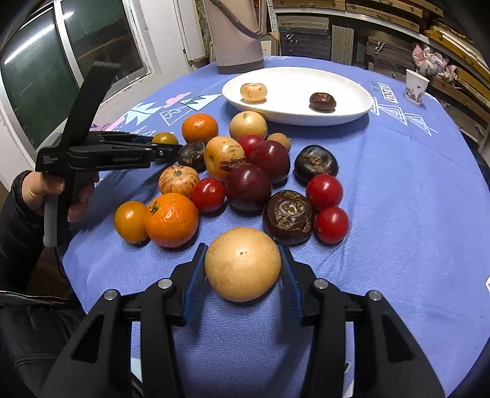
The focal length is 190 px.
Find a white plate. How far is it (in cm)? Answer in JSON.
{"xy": [291, 86], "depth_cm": 32.3}
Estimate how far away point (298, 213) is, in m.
0.13
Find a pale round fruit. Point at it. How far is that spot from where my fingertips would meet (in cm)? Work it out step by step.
Where the fingertips would meet: pixel (243, 253), depth ≈ 12.9 cm
Pale round fruit: pixel (242, 261), depth ≈ 9.7 cm
Ahead = object depth - fingertip depth = 9.7 - 12.9 = -3.2 cm
Right of the fingertips ≈ -0.1 cm
Down from the fingertips ≈ -0.4 cm
Distance = √(ahead² + right² + down²) = √((-3.2)² + (-0.1)² + (-0.4)²) = 3.2 cm
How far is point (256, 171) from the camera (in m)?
0.15
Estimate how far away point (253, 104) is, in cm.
27.9
